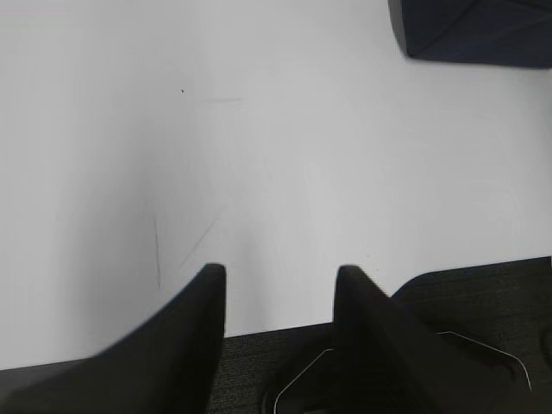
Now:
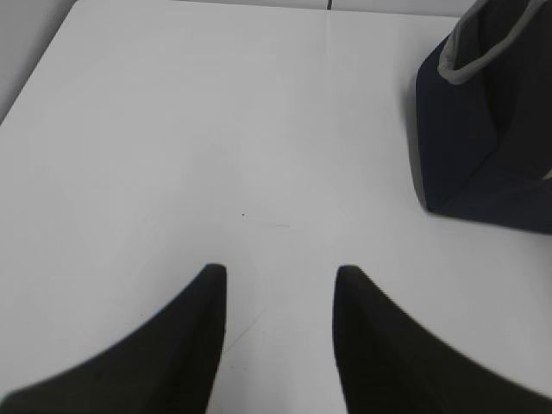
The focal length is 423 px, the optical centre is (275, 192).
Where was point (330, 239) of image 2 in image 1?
[294, 110]
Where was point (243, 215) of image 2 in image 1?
[184, 91]
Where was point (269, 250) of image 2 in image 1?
[222, 134]
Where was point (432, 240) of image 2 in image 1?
[414, 94]
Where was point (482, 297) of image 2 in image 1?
[469, 158]
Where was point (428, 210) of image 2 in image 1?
[409, 55]
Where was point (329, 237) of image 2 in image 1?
[292, 108]
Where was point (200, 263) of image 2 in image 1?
[141, 162]
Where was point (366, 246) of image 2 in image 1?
[337, 113]
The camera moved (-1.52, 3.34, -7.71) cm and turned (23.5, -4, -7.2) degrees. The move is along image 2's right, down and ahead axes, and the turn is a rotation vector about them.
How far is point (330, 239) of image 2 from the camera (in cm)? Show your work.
In image 1: (294, 110)
Lens distortion: small
Corrected for the turn = (294, 110) rotated by (-23.5, 4, 7.2) degrees = (323, 291)
Disparity in y = 291 − 239 = 52 px
Pixels from centre = 291 − 192 = 99 px
Depth = (focal length × move down − pixels from centre × move ahead) ÷ disparity = (423 × 3.34 − 99 × (-7.71)) ÷ 52 = (1412.82 − (-763.29)) ÷ 52 = 2176.11 ÷ 52 = 41.8 cm
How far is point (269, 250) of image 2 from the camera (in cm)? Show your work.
In image 1: (222, 134)
Lens distortion: small
Corrected for the turn = (222, 134) rotated by (-23.5, 4, 7.2) degrees = (248, 306)
Disparity in y = 306 − 250 = 56 px
Pixels from centre = 306 − 192 = 114 px
Depth = (focal length × move down − pixels from centre × move ahead) ÷ disparity = (423 × 3.34 − 114 × (-7.71)) ÷ 56 = (1412.82 − (-878.94)) ÷ 56 = 2291.76 ÷ 56 = 40.9 cm
